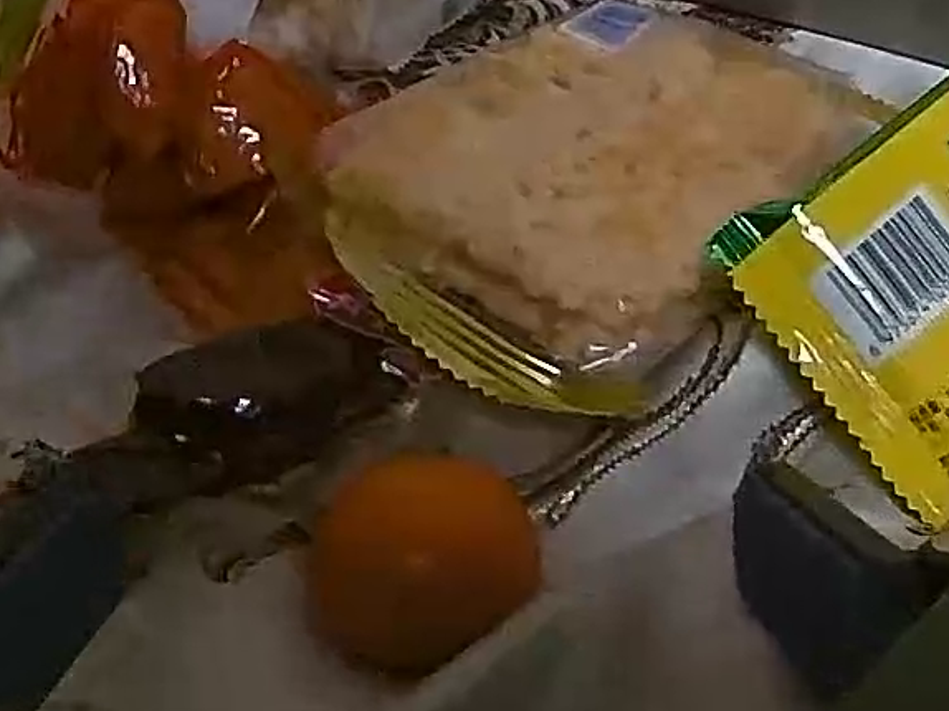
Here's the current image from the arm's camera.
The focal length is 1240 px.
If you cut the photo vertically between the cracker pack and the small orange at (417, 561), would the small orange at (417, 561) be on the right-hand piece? No.
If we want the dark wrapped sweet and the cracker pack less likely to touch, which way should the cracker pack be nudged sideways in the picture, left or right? Right.
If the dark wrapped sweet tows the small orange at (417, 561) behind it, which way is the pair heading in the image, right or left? Left.
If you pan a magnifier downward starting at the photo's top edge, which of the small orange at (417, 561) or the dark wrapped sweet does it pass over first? The dark wrapped sweet.
